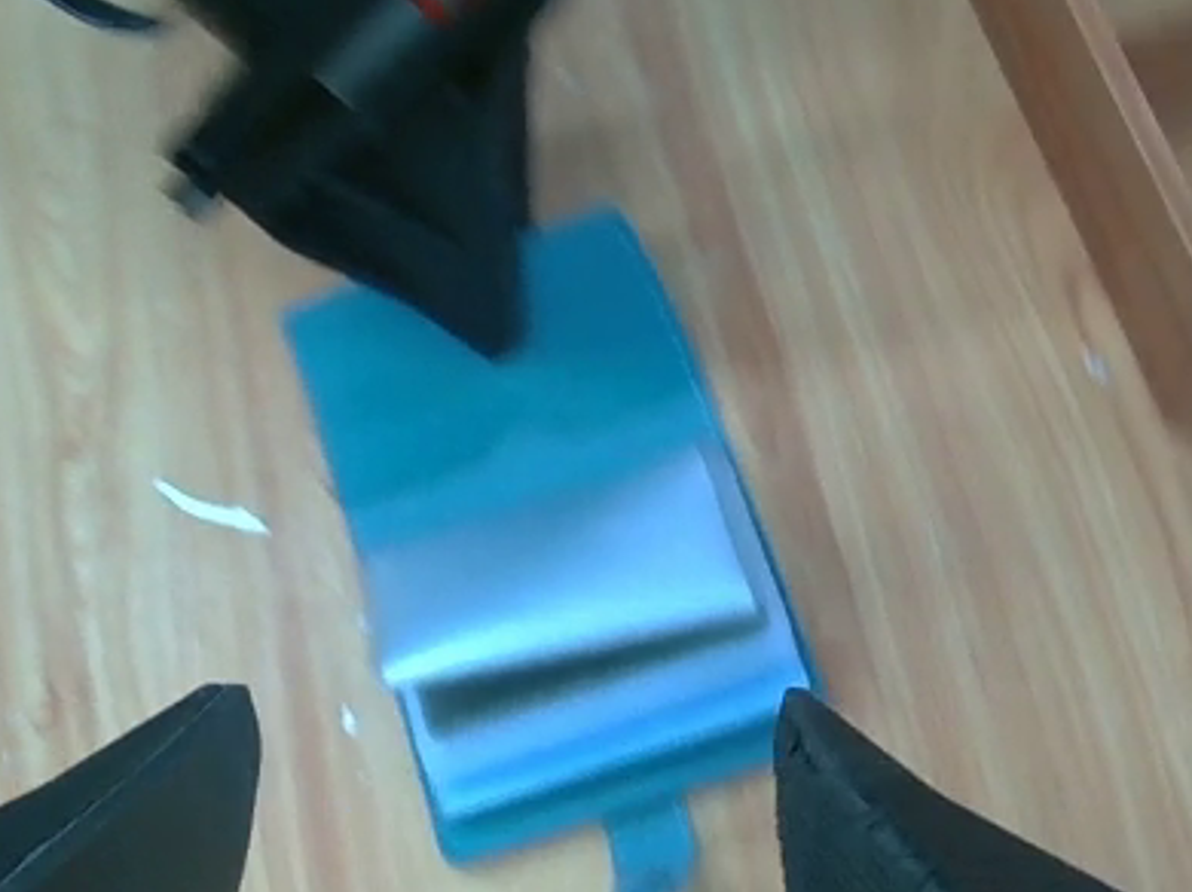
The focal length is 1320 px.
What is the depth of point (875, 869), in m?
0.094
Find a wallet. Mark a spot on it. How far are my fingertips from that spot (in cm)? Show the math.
Where the fingertips would meet: pixel (501, 722), depth ~ 14.9 cm
Wallet: pixel (557, 530), depth ~ 33.6 cm
Ahead = object depth - fingertip depth = 33.6 - 14.9 = 18.7 cm
Right of the fingertips ~ 0.7 cm
Down from the fingertips ~ -2.4 cm
Straight-line distance = sqrt(ahead**2 + right**2 + down**2) = sqrt(18.7**2 + 0.7**2 + (-2.4)**2) = 18.9 cm
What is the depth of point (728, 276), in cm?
36.4
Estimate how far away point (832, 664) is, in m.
0.336
